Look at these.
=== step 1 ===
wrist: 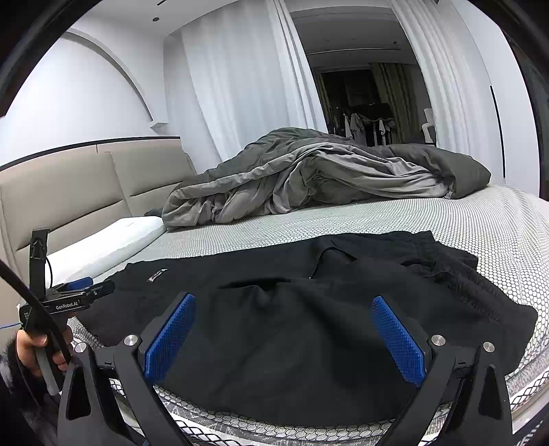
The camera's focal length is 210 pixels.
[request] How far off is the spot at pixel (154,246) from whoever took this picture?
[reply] approximately 83.0 centimeters
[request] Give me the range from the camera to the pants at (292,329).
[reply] approximately 20.8 centimeters
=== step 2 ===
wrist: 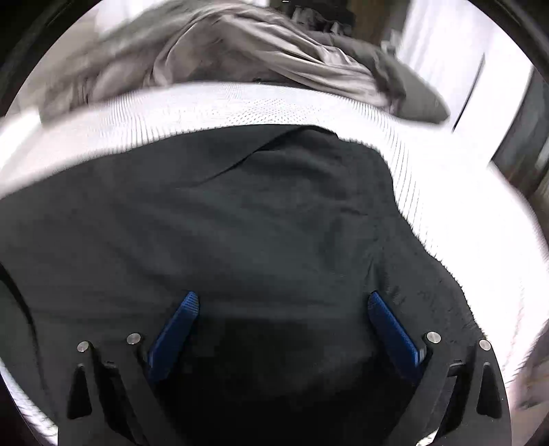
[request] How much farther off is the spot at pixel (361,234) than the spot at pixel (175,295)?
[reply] approximately 3.7 centimeters
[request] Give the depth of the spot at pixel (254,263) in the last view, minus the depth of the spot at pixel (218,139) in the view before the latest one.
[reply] -218.0 centimeters
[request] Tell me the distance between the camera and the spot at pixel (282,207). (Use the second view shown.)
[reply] approximately 14.5 centimeters
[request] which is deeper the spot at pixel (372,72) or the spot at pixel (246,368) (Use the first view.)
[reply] the spot at pixel (372,72)
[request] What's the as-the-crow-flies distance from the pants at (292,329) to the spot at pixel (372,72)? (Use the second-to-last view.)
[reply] approximately 502.6 centimeters
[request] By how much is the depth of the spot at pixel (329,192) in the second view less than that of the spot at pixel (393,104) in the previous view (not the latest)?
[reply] 316.4 centimeters
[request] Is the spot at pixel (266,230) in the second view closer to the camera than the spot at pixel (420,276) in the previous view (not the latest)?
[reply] yes
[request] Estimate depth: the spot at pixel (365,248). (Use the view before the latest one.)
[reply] approximately 37.8 centimeters
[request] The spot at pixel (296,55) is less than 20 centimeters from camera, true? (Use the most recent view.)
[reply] no
